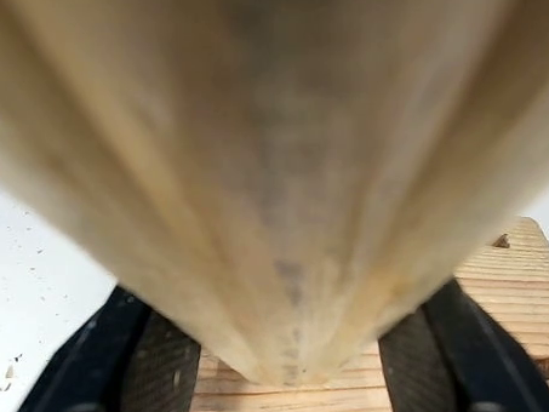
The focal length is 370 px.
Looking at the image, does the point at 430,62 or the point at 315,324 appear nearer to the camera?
the point at 430,62

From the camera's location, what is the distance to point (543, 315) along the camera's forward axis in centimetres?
14.8

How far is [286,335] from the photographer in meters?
0.069

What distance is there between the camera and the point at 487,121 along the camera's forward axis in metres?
0.045

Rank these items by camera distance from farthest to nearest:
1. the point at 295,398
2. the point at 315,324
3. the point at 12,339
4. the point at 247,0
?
the point at 12,339, the point at 295,398, the point at 315,324, the point at 247,0

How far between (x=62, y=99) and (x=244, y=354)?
0.192 ft

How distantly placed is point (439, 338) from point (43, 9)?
2.69 inches

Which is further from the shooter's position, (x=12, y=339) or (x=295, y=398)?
(x=12, y=339)

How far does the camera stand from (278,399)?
0.114m

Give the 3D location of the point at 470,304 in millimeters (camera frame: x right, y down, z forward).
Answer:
(35, 18, 63)

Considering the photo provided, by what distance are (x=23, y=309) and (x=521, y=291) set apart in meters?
0.242

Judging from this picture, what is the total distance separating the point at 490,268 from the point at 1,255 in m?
0.259

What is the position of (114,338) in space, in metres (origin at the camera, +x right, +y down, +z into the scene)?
(-0.027, 0.022, 0.064)

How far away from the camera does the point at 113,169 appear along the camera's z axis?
5.0cm

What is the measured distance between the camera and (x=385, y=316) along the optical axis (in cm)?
6.9

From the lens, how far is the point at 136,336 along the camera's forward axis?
0.063 m

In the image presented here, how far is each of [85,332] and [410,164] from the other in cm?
6.0

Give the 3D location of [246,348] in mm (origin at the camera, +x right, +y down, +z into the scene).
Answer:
(-6, 30, 76)

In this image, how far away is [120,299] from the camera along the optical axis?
0.227 ft

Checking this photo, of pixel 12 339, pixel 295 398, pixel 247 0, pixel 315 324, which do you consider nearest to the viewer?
pixel 247 0

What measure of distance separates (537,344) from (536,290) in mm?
26

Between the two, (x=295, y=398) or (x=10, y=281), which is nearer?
(x=295, y=398)

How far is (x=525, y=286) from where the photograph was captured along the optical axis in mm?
157
